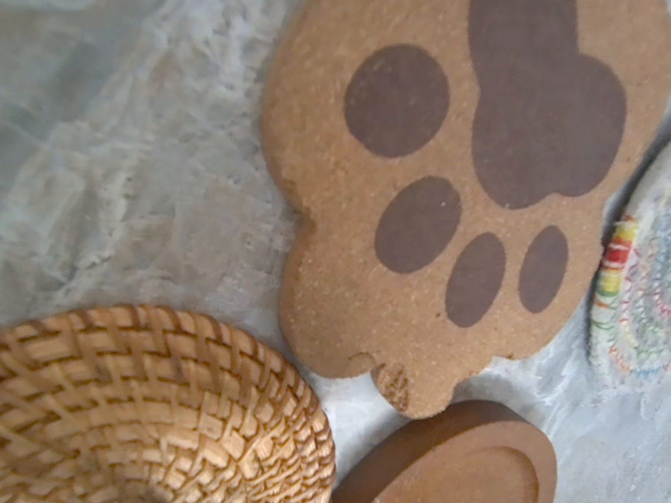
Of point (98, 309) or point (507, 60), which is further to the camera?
point (507, 60)

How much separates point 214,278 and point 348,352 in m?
0.037

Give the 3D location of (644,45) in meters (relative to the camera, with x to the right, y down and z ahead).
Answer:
(0.079, -0.049, 0.120)

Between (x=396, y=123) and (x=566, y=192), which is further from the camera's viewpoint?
(x=566, y=192)

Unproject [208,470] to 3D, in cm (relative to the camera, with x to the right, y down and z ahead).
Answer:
(-2.9, 4.7, 8.5)

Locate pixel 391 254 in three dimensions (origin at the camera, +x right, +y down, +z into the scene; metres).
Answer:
(0.012, 0.001, 0.096)

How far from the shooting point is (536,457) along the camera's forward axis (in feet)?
0.486

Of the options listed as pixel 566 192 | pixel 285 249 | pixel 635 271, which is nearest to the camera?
pixel 285 249

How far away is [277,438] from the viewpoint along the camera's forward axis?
0.092m

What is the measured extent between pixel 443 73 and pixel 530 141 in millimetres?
32

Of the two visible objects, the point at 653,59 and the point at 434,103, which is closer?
the point at 434,103

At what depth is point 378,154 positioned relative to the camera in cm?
8.8

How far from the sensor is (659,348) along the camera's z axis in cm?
17.5

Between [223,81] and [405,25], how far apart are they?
0.037m

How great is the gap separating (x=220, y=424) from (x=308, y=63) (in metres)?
0.070

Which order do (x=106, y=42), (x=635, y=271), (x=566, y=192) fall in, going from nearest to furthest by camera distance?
(x=106, y=42)
(x=566, y=192)
(x=635, y=271)

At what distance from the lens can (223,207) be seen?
78 mm

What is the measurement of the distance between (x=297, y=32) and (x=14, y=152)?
0.051 meters

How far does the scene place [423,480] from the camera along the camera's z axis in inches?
4.80

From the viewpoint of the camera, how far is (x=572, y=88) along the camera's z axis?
0.110 metres

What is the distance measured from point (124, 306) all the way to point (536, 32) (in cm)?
10.4

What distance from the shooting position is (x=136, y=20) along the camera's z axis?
0.212ft

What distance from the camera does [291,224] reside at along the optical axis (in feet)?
0.283
